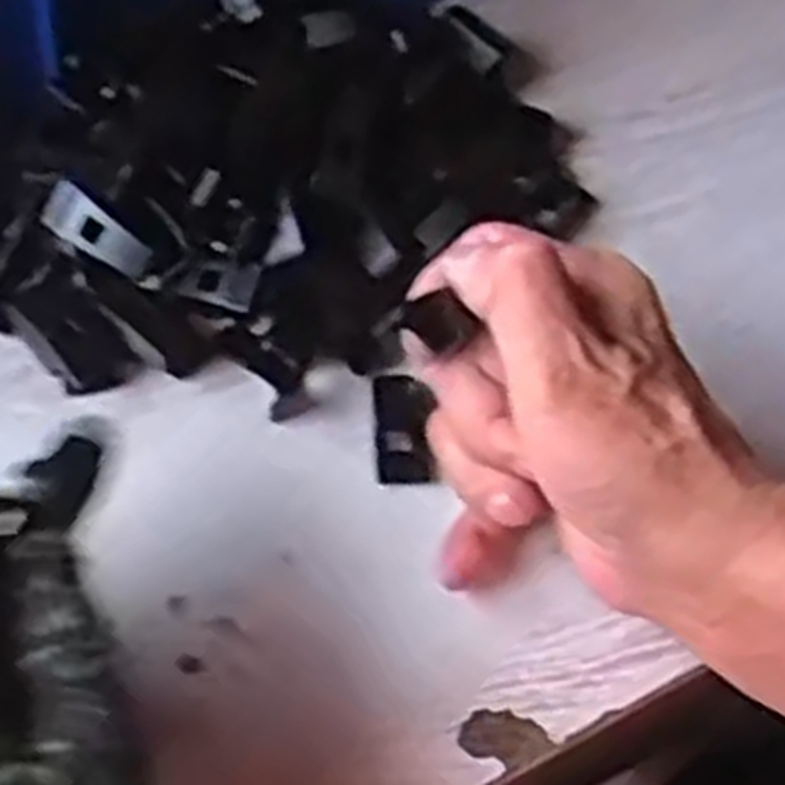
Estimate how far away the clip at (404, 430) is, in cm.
43.1
